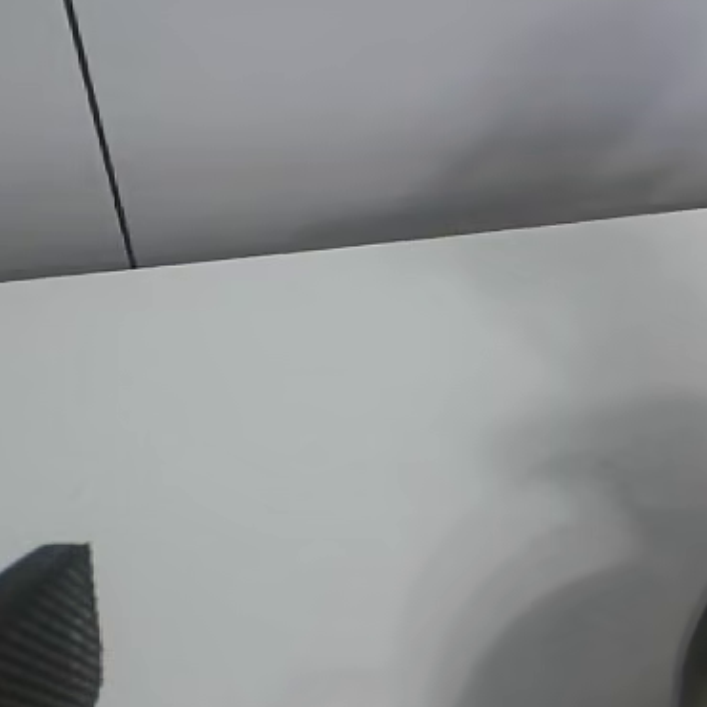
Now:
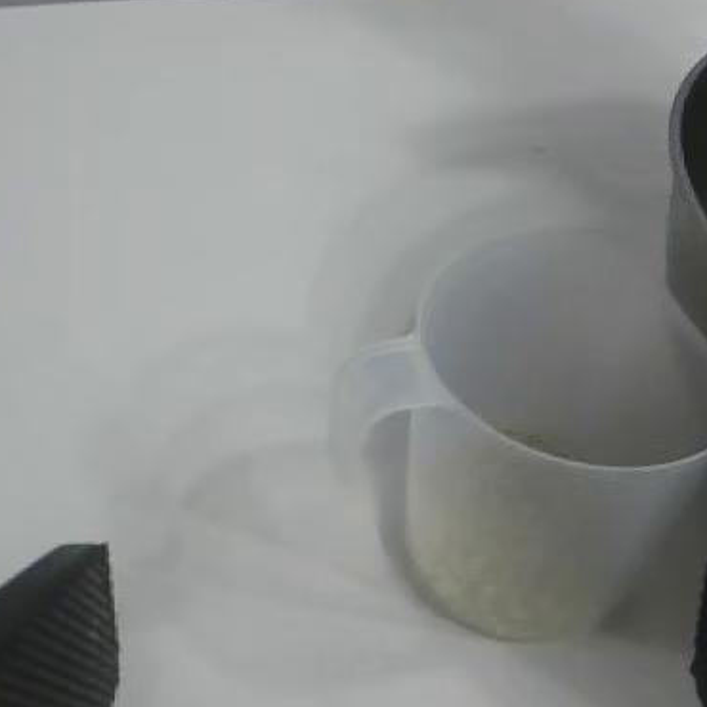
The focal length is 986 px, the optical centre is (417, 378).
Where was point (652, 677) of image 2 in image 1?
out of view
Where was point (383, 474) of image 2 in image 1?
out of view
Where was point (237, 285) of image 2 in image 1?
[335, 614]
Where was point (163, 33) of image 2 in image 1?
[289, 287]
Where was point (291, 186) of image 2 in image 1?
[384, 495]
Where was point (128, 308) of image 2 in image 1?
[251, 636]
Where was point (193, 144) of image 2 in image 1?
[308, 439]
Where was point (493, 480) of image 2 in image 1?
out of view
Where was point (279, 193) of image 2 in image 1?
[374, 504]
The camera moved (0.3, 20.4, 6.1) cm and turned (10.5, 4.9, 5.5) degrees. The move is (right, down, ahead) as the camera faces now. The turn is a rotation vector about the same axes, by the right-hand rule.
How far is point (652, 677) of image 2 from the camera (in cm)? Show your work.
Same point in image 1: out of view, so can't triangulate
Depth by eye ≈ 23.3 cm
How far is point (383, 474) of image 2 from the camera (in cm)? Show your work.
Same point in image 1: out of view, so can't triangulate
Depth by eye ≈ 26.8 cm
